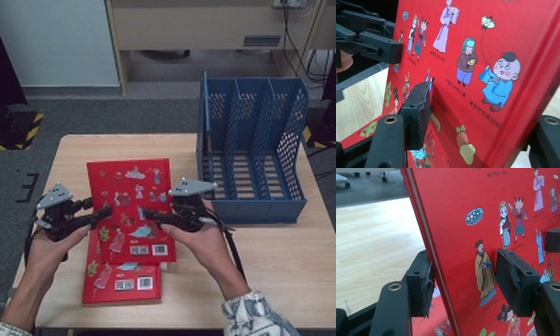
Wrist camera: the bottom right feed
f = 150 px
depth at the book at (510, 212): 104 millimeters.
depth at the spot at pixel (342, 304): 212 millimeters.
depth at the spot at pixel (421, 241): 338 millimeters.
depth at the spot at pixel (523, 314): 73 millimeters.
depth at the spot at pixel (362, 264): 266 millimeters.
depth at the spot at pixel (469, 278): 89 millimeters.
